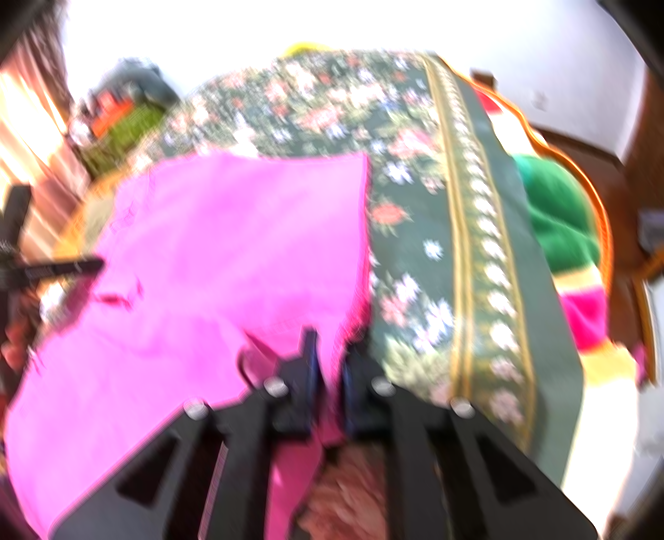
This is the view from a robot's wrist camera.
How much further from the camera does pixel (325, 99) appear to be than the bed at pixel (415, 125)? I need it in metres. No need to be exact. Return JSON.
{"value_m": 0.11}
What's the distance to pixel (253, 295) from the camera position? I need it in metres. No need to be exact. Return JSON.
{"value_m": 0.14}
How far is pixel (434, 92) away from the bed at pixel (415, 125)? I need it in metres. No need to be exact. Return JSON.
{"value_m": 0.08}
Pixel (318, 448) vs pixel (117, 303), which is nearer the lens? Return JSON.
{"value": "pixel (318, 448)"}
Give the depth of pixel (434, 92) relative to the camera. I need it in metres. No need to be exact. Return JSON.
{"value_m": 0.24}
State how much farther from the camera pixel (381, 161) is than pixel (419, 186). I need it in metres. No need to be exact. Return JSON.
{"value_m": 0.04}
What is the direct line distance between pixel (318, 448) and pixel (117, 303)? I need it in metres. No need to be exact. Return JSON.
{"value_m": 0.21}
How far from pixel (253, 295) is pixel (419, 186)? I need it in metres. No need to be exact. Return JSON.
{"value_m": 0.14}
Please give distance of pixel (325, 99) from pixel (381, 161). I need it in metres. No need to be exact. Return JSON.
{"value_m": 0.22}
